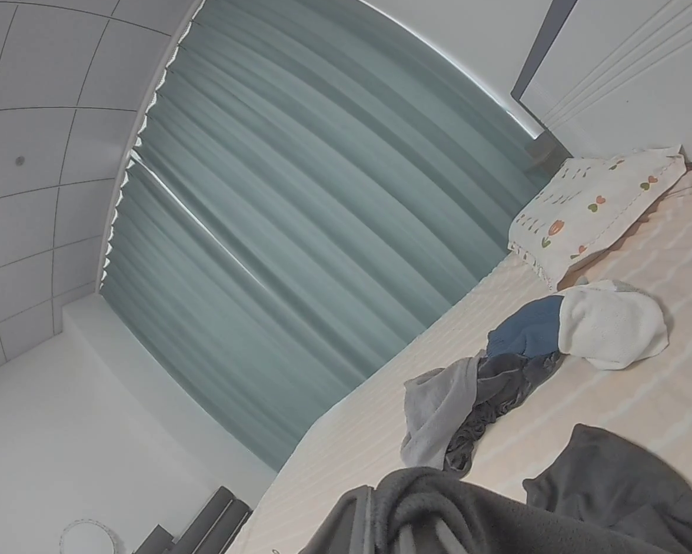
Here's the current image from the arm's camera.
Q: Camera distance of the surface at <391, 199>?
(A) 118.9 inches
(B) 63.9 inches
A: (B)
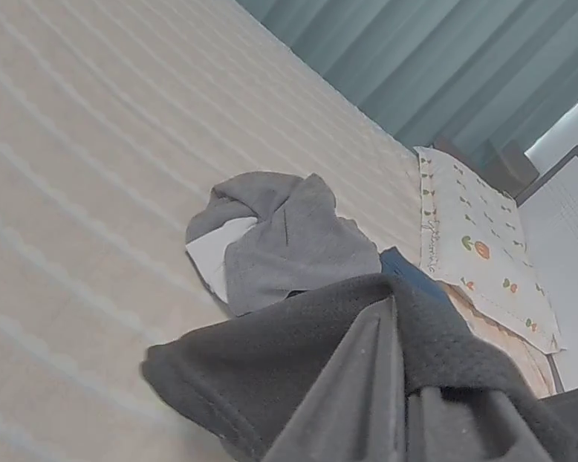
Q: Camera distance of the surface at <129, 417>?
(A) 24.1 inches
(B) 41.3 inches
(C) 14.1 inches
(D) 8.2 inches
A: (C)
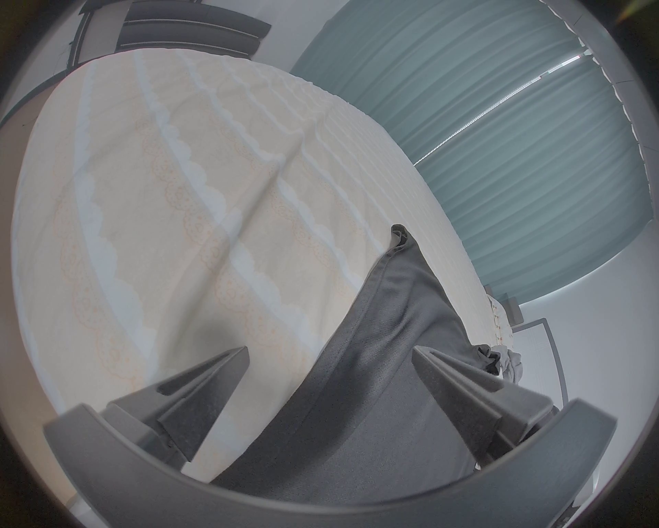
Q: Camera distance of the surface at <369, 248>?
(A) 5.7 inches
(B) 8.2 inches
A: (B)
